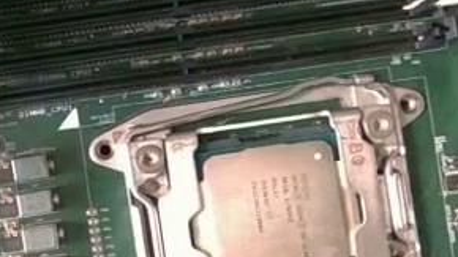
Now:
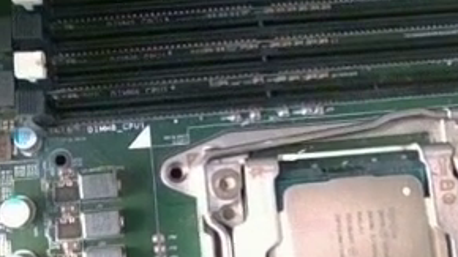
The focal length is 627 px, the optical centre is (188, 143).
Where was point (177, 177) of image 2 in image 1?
[106, 154]
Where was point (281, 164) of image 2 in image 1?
[201, 137]
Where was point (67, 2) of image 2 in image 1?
out of view
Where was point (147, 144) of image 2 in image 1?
[76, 125]
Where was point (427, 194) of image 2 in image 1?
[337, 158]
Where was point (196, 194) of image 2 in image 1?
[123, 169]
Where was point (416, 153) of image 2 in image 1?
[327, 119]
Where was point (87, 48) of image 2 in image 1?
[12, 37]
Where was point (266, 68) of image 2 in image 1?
[183, 46]
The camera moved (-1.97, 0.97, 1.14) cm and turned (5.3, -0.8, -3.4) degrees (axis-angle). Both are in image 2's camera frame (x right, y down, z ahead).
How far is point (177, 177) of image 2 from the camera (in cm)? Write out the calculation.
Same point in image 1: (106, 154)
Lens distortion: small
With the camera's turn undone = (106, 154) rotated by (-5.3, 0.8, 3.4) degrees = (112, 208)
Parallax in x = 112 − 177 = -65 px
Pixels from centre = 112 − 188 = -76 px
Depth = (focal length × move right − pixels from centre × move ahead) / parallax = (627 × (-1.97) − (-76) × 1.14) / (-65) = (-1235.19 − (-86.64)) / (-65) = -1148.55 / (-65) = 17.7 cm
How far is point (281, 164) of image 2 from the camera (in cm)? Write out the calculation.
Same point in image 1: (201, 137)
Lens distortion: small
With the camera's turn undone = (201, 137) rotated by (-5.3, 0.8, 3.4) degrees = (208, 196)
Parallax in x = 208 − 281 = -73 px
Pixels from centre = 208 − 188 = 20 px
Depth = (focal length × move right − pixels from centre × move ahead) / parallax = (627 × (-1.97) − 20 × 1.14) / (-73) = (-1235.19 − 22.8) / (-73) = -1257.99 / (-73) = 17.2 cm
